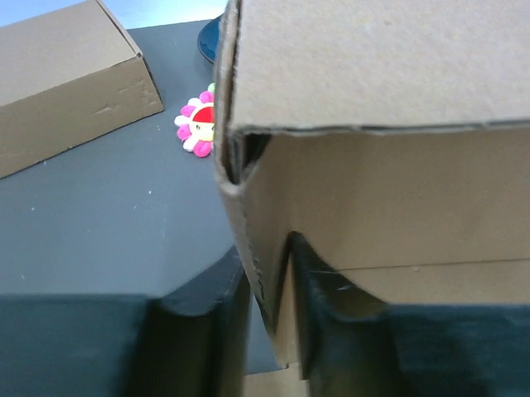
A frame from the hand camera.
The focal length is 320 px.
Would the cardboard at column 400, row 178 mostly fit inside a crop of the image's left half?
no
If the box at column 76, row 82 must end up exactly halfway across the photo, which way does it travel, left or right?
right
